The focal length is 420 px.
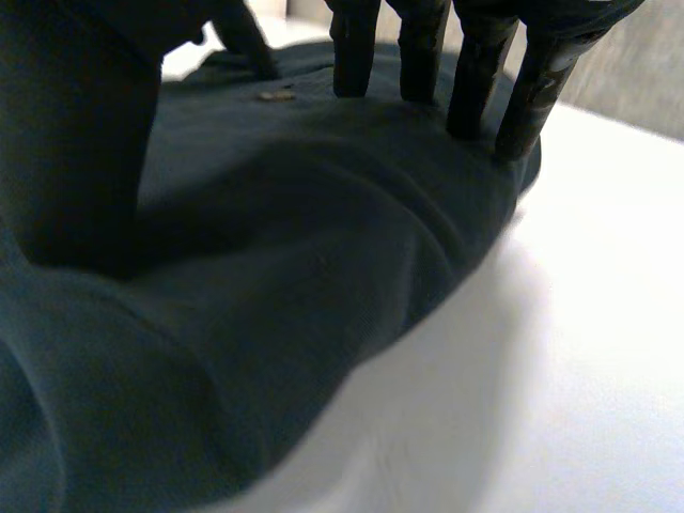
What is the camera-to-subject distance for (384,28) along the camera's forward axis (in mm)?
745
